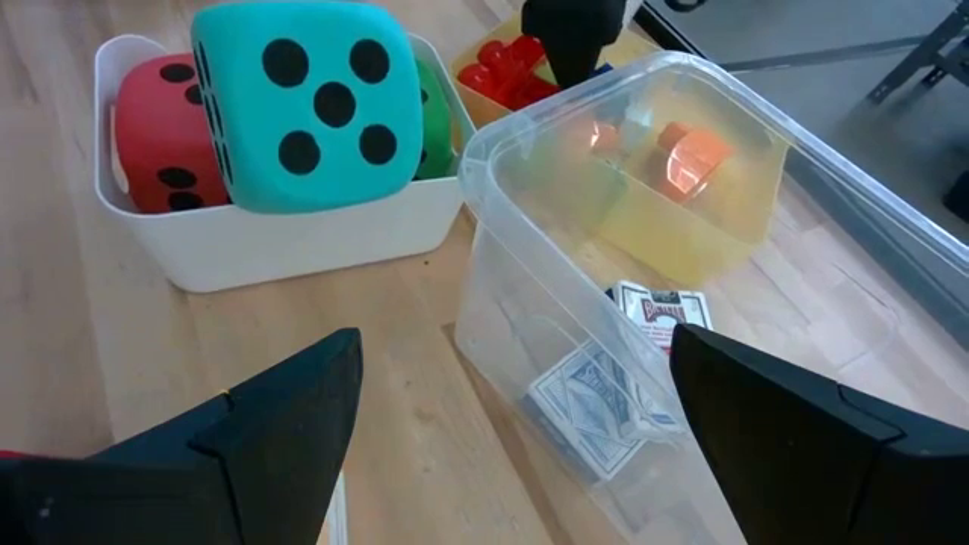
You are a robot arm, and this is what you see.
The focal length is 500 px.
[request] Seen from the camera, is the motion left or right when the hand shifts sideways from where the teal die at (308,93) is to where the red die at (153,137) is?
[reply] left
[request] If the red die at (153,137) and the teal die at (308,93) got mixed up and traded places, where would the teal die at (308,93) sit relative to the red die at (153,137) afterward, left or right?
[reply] left
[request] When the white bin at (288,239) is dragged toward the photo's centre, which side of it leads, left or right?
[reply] right
